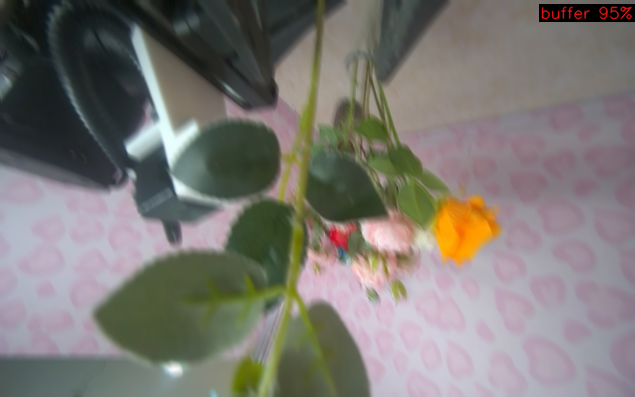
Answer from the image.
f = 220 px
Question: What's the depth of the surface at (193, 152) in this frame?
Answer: 90 mm

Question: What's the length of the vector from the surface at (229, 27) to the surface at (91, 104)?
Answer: 93 mm

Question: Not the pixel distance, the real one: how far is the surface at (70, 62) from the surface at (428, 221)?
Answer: 264 mm

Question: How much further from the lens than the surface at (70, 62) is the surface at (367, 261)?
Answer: 259 mm

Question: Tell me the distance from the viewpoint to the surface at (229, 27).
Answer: 64 mm

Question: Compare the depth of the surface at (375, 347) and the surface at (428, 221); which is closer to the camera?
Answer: the surface at (428, 221)

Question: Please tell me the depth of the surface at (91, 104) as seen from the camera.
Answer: 105 mm

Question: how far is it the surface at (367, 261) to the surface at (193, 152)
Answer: 313 mm

